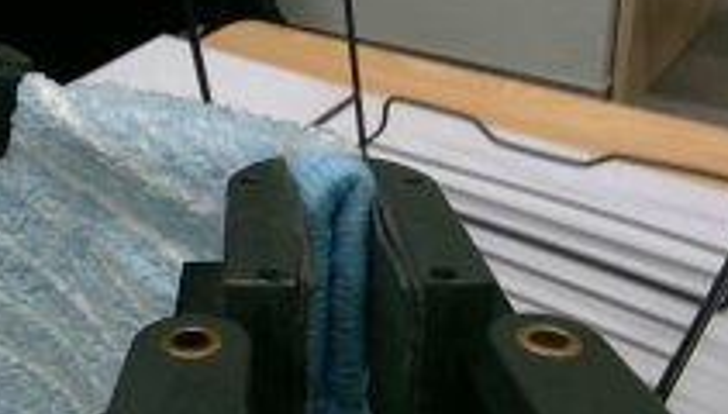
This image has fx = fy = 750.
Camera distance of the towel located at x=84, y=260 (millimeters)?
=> From the lens, the towel located at x=84, y=260 is about 161 mm away.
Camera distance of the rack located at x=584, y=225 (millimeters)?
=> From the lens, the rack located at x=584, y=225 is about 415 mm away.
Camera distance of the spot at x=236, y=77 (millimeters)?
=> From the lens, the spot at x=236, y=77 is about 596 mm away.
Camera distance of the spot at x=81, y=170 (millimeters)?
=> From the lens, the spot at x=81, y=170 is about 161 mm away.
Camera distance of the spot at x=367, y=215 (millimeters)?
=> From the lens, the spot at x=367, y=215 is about 98 mm away.
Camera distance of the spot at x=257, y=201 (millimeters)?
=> From the lens, the spot at x=257, y=201 is about 92 mm away.
